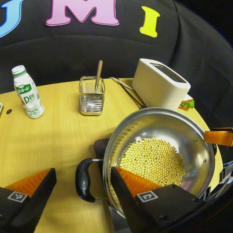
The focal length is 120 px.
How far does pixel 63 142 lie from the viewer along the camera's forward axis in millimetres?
287

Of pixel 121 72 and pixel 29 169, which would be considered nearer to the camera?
pixel 29 169

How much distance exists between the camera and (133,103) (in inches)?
17.85

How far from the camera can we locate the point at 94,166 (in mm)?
255

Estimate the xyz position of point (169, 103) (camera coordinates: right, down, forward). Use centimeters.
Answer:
(18.6, -4.7, 36.2)

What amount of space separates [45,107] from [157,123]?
378 mm

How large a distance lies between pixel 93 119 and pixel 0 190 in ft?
1.101

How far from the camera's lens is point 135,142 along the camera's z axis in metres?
0.268

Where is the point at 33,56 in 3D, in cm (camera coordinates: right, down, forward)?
(-36.0, -33.7, 36.7)

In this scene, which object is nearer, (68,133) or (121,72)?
(68,133)

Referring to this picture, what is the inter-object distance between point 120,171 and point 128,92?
0.413 meters

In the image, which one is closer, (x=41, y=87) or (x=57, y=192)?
(x=57, y=192)

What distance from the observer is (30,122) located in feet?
1.001

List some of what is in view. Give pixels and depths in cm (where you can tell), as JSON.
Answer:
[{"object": "pot", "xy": [157, 155], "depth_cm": 25.7}, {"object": "bottle", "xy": [28, 92], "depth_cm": 24.0}, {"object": "wire caddy", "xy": [92, 95]}]

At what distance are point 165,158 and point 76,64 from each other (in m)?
0.580

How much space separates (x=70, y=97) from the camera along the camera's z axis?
1.395 feet

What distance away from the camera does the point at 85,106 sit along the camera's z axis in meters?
0.356

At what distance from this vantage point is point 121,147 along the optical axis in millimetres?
242
